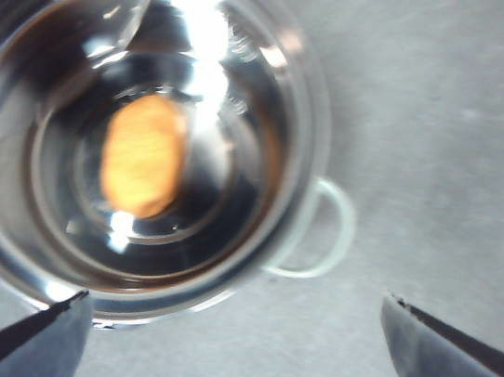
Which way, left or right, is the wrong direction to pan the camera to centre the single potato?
right
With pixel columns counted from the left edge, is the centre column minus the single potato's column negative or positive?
positive
